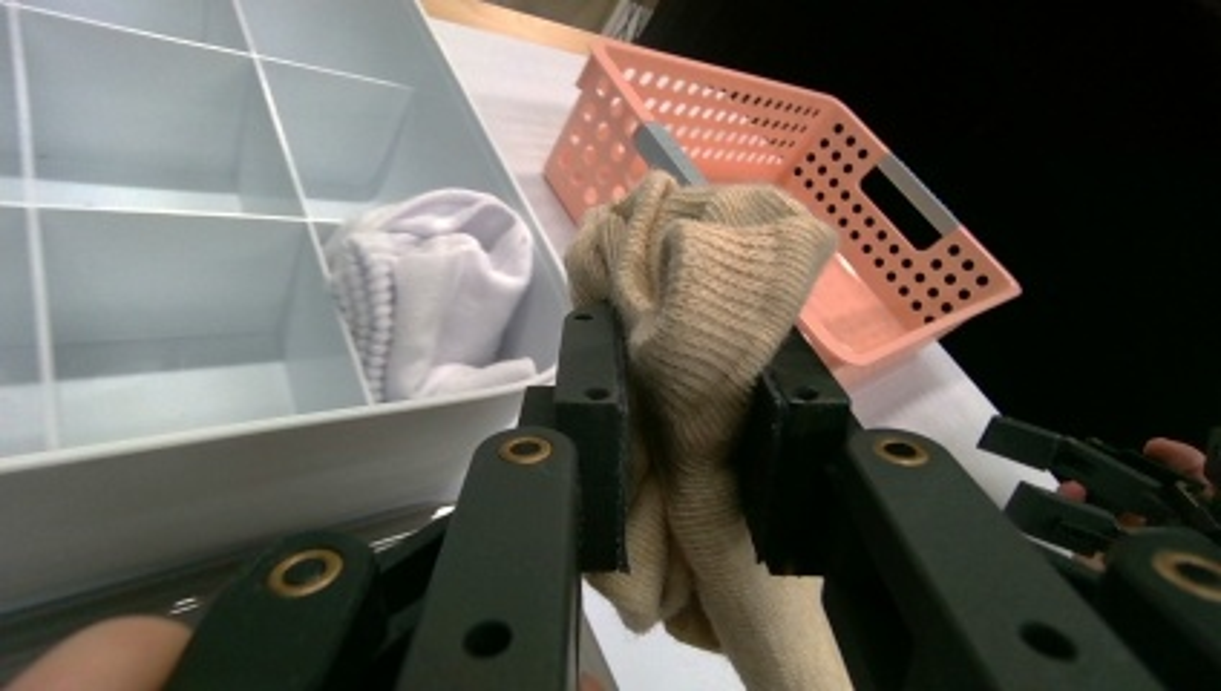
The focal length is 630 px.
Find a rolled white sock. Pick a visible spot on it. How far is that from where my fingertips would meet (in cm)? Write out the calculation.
Where the fingertips would meet: at (665, 356), depth: about 11.2 cm
Rolled white sock: at (427, 303), depth: about 17.5 cm
Forward = object depth - fingertip depth = 17.5 - 11.2 = 6.3 cm
Right of the fingertips: about -6.1 cm
Down from the fingertips: about -1.4 cm
Distance = sqrt(forward^2 + right^2 + down^2) = sqrt(6.3^2 + (-6.1)^2 + (-1.4)^2) = 8.9 cm
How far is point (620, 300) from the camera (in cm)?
10.1
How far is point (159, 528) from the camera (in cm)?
14.1
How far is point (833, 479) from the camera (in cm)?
7.7
